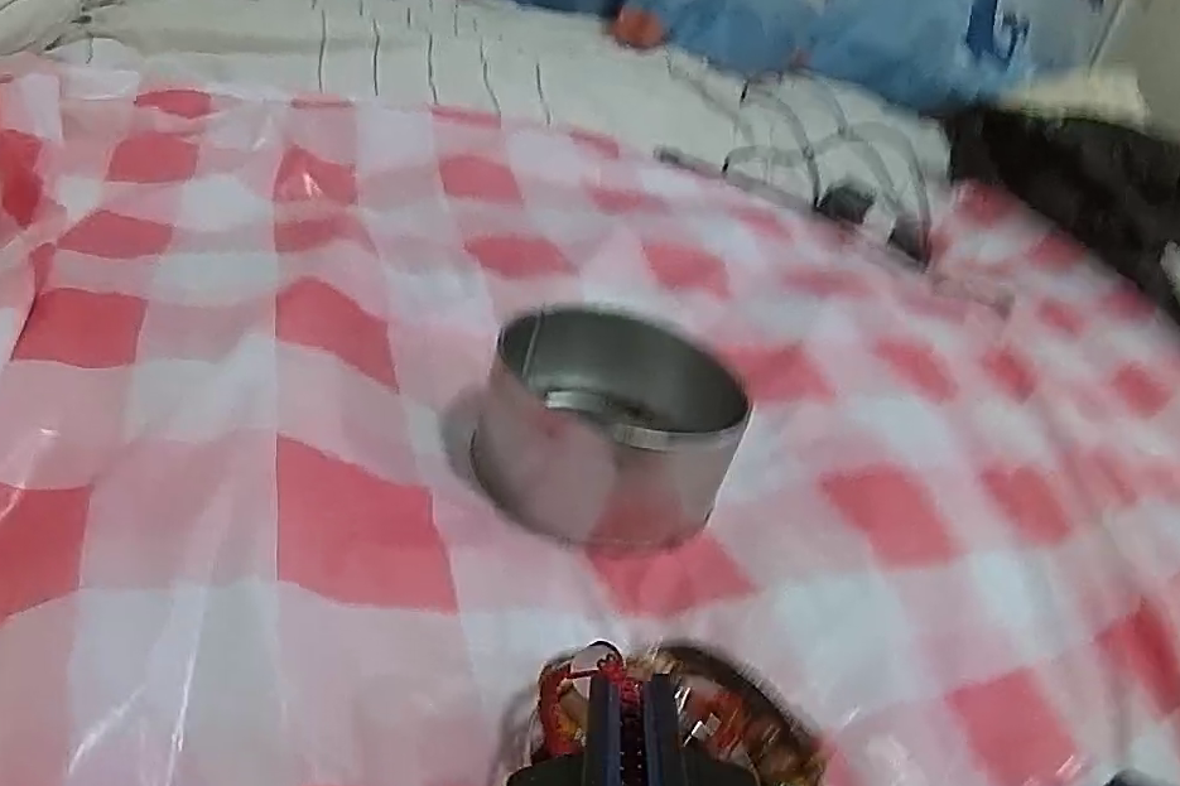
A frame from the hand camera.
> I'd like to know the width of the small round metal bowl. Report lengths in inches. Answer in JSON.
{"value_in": 3.5}
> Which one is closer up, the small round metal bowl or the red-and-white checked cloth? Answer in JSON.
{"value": "red-and-white checked cloth"}
